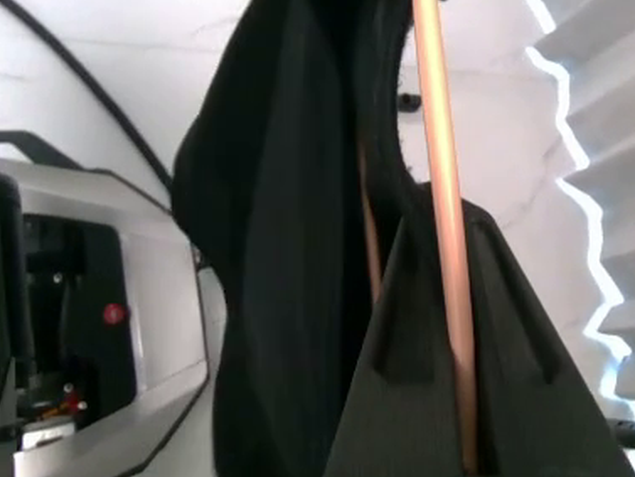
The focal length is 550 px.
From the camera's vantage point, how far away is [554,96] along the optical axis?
1.46 meters

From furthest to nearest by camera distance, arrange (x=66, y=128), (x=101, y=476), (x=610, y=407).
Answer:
(x=610, y=407), (x=66, y=128), (x=101, y=476)

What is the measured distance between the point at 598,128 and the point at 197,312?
109.8 centimetres

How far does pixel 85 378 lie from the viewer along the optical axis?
0.91 metres

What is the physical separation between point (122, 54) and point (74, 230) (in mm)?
482

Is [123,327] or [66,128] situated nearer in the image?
[123,327]

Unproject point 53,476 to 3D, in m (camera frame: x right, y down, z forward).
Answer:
(-0.353, 0.322, 0.799)

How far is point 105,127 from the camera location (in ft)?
3.78

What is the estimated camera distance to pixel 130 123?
1.16 m

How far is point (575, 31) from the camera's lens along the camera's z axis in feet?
4.49

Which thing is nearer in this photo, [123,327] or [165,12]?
[123,327]

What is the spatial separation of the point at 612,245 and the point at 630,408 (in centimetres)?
41.2

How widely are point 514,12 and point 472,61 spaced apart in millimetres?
230

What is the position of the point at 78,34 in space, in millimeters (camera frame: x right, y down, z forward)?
(-476, -412, 1172)

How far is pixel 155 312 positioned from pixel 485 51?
109.5 centimetres

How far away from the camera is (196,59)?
123.1 cm

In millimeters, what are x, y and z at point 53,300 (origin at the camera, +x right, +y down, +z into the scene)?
(-398, 95, 900)

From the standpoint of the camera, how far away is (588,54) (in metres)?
1.37

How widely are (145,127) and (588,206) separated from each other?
110.2 cm

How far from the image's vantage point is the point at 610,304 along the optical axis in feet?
4.35

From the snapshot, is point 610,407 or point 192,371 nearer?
point 192,371

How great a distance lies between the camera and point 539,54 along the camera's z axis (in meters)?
1.48

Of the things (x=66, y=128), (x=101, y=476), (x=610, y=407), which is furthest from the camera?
(x=610, y=407)
